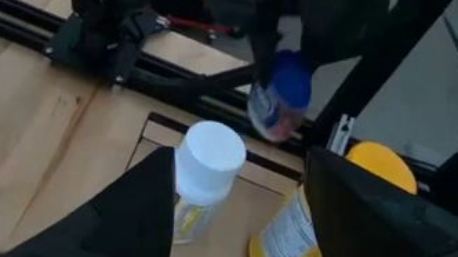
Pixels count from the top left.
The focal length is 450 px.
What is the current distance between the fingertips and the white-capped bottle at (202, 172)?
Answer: Around 19.1 centimeters, I'd say.
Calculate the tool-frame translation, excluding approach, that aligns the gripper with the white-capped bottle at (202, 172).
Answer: Go 1.2 centimeters to the left and 9.5 centimeters down.
